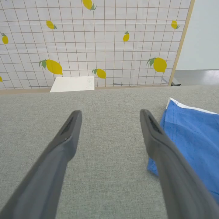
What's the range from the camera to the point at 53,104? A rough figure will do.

Approx. 31 cm

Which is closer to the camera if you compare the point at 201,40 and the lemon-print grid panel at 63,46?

The lemon-print grid panel at 63,46

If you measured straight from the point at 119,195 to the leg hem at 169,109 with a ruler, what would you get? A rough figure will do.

Approx. 17 cm

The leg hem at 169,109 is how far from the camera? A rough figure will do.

Approx. 27 cm

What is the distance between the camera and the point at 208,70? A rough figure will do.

Approx. 110 cm

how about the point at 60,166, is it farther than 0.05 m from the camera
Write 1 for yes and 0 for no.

1

